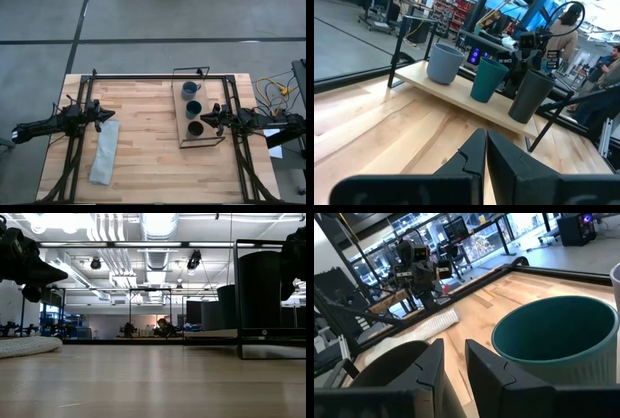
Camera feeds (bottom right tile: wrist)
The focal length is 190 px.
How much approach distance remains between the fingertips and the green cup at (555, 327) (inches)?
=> 2.3 inches
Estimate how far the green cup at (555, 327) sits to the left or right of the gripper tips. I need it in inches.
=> right: 3.7 inches
